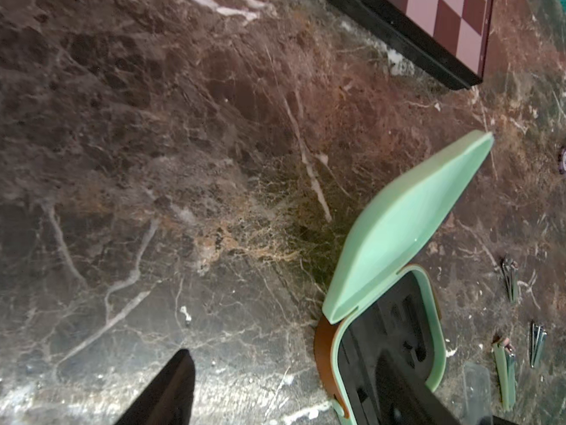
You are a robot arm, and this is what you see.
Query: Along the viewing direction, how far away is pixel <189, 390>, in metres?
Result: 0.094 m
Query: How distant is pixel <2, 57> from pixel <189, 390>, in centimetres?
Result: 14.4 cm
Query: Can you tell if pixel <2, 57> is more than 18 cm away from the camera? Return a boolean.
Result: false
